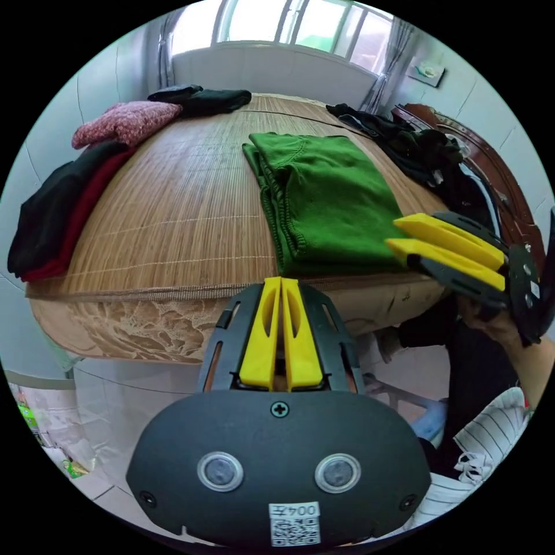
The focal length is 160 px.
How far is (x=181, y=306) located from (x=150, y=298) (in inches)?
2.25

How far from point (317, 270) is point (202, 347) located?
0.874ft

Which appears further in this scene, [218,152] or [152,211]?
[218,152]

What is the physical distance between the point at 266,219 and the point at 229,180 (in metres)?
0.166

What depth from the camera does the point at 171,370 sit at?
79.5cm

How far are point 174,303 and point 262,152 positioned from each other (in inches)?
14.98

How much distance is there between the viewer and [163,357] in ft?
1.024

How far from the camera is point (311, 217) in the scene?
29.8cm

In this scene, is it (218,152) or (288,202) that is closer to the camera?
(288,202)

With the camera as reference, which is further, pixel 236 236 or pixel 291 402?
pixel 236 236

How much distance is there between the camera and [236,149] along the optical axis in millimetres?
410

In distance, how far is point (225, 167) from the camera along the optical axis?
0.364 meters

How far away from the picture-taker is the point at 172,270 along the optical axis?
0.777ft

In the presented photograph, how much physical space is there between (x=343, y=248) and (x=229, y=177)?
0.328 m

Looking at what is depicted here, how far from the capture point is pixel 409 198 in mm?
484

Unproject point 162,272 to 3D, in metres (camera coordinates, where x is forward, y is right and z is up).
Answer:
(0.232, -0.200, 0.019)

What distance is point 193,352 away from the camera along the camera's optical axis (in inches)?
11.96

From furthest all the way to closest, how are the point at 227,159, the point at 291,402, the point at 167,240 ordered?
the point at 227,159 > the point at 167,240 > the point at 291,402

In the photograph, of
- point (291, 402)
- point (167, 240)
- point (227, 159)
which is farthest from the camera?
point (227, 159)

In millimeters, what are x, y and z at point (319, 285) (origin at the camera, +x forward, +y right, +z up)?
(268, 65, -3)

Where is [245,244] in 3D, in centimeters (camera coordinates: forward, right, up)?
(28.0, -6.4, 7.0)

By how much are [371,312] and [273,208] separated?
31.0 centimetres

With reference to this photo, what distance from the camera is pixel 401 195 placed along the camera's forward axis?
0.476 metres
